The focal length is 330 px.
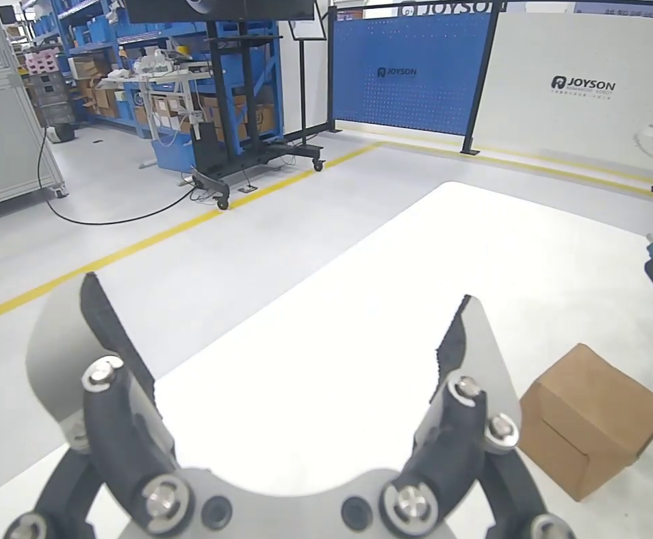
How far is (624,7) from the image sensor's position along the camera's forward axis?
236.1 cm

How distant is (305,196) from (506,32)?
197.4 centimetres

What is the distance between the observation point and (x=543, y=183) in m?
2.511

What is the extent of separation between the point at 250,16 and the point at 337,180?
118.2 centimetres

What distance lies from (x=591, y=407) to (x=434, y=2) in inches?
133.97

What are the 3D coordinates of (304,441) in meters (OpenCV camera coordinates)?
(-0.020, 0.160, 0.297)

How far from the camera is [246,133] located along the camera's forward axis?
2779 mm

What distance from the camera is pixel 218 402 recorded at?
322 mm

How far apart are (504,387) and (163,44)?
13.250ft

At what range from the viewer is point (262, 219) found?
78.12 inches

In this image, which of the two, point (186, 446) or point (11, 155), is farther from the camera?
point (11, 155)

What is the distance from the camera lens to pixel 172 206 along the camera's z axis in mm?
2130

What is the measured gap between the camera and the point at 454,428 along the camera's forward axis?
0.075 meters

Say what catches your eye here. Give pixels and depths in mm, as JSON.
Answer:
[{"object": "bare table", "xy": [489, 243], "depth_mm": 615}, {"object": "carton", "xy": [591, 418], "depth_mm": 254}]

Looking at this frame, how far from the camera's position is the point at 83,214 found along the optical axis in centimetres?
202.2

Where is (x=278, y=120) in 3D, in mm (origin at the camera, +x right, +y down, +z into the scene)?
(-449, -1403, 3095)

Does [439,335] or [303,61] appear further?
[303,61]
